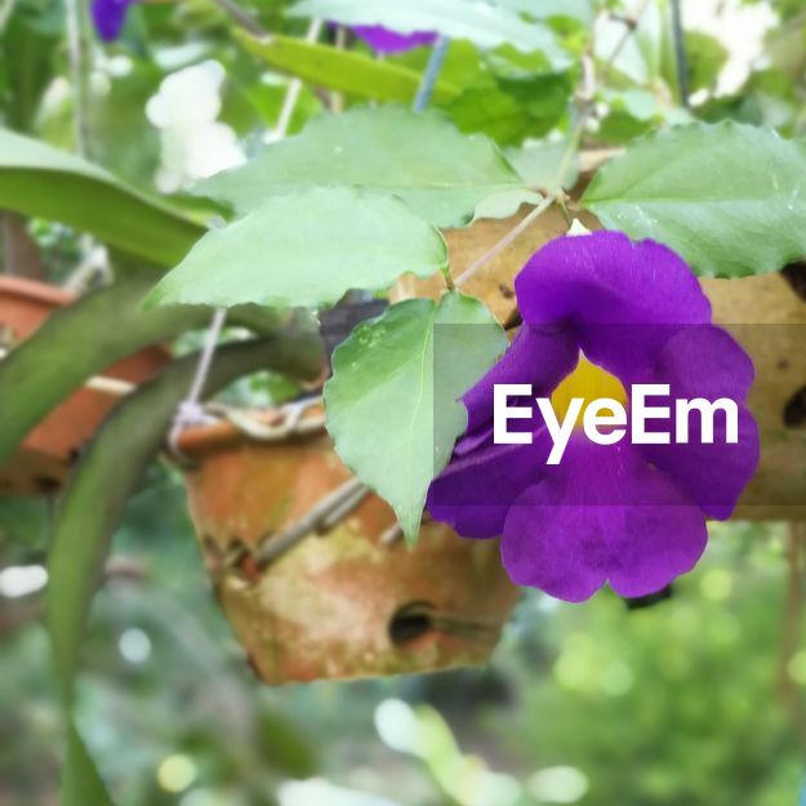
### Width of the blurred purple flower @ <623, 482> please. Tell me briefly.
61 mm

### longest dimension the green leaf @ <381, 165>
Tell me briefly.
Around 67 mm, longest side.

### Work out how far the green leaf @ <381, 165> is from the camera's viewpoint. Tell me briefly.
Around 479 mm.

